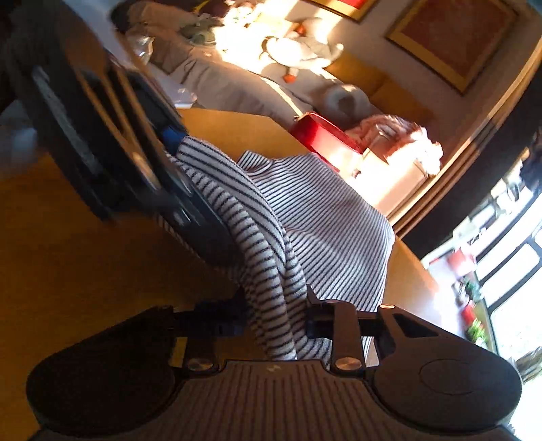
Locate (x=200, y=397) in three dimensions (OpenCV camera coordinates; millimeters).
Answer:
(-16, 36, 45)

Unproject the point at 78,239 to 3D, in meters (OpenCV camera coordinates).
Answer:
(-0.136, 0.006, 0.136)

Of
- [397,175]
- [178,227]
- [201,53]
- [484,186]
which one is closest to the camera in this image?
[178,227]

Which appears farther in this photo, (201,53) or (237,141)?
(201,53)

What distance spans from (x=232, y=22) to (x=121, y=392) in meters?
2.528

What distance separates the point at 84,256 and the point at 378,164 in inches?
36.43

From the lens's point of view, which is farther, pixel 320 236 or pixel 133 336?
pixel 320 236

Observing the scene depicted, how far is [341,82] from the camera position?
4.498 feet

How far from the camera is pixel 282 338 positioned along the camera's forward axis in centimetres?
10.7

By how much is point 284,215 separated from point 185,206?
0.156 meters

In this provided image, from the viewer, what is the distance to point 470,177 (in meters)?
1.012

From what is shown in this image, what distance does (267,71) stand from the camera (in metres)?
1.558

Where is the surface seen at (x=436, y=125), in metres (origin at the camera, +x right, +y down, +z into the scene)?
(1.051, -0.679, 1.284)

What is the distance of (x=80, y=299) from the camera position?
0.373 feet

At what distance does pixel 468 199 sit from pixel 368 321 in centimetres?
146.3

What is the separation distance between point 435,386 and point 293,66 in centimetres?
180.8

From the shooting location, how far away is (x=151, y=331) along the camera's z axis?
0.068 meters

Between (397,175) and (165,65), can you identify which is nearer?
(397,175)

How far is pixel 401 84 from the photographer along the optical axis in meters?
1.330

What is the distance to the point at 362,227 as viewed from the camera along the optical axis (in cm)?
28.3

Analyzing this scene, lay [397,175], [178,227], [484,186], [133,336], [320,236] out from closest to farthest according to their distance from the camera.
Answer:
[133,336], [178,227], [320,236], [397,175], [484,186]

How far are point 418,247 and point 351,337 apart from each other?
59.75 inches

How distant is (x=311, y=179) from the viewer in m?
0.303
